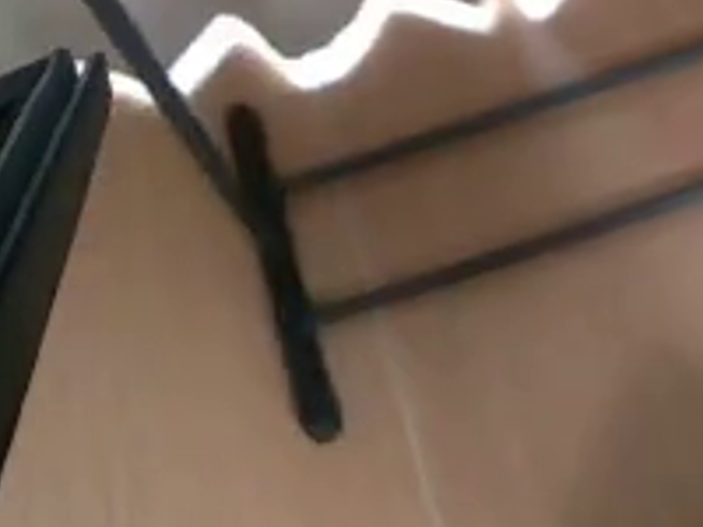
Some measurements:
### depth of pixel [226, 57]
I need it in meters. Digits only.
1.42

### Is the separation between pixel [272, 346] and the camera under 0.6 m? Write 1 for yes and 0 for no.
0

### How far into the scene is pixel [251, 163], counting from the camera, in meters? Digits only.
1.34

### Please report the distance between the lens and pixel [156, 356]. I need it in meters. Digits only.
1.30

